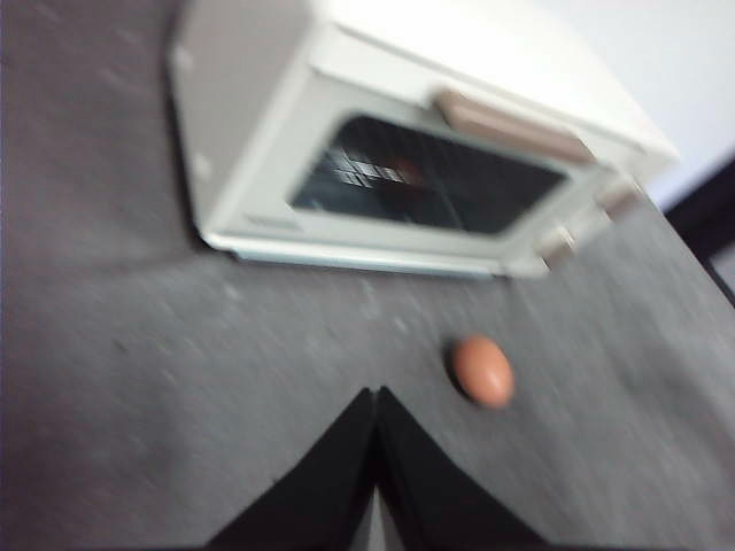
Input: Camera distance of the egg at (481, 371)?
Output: 16.7 in
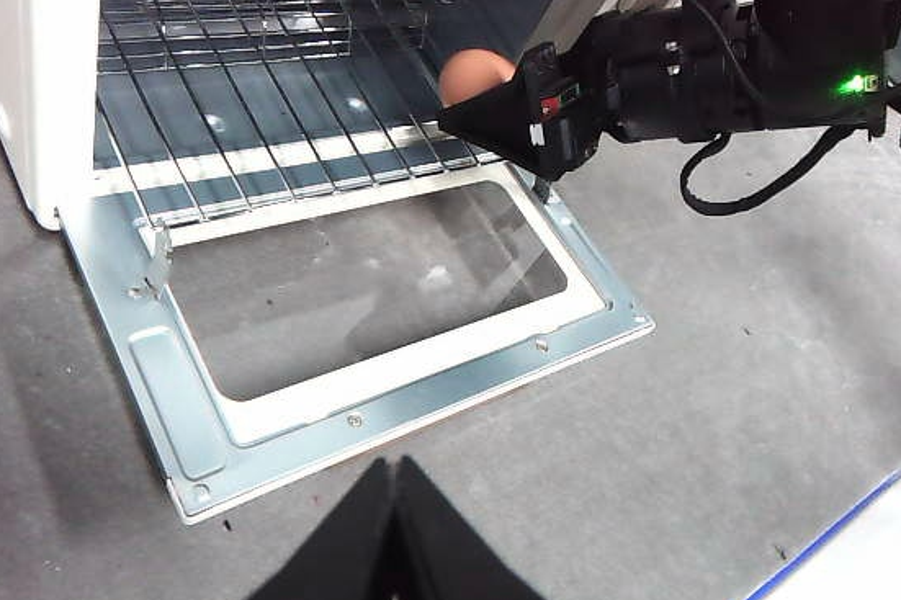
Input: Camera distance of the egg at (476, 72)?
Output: 17.1 in
